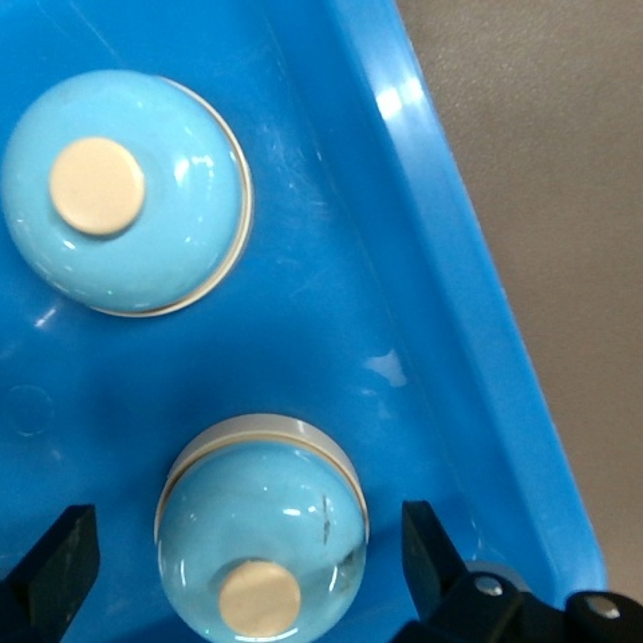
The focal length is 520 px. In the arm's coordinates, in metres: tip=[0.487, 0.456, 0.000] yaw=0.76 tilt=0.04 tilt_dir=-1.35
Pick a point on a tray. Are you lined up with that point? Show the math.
Tray: pixel (10, 402)
Spot straight below the gripper: (249, 512)
Gap right in the picture ≈ -0.074 m
Gap up in the picture ≈ 0.036 m
Picture right, in the arm's axes = (cos(yaw), sin(yaw)) = (cos(0.76), sin(0.76)) = (0.725, 0.689)
Picture up, in the arm's axes = (-sin(yaw), cos(yaw)) = (-0.689, 0.725)
Move = gap right * picture right + gap up * picture up = -0.074 * (0.725, 0.689) + 0.036 * (-0.689, 0.725) = (-0.078, -0.025) m
New position = tip + move = (0.487, 0.456) + (-0.078, -0.025) = (0.409, 0.431) m
Length of the move = sqrt((-0.078)^2 + (-0.025)^2) = 0.082 m
Lined up (within 0.02 m)? 0.082 >= 0.02, so no
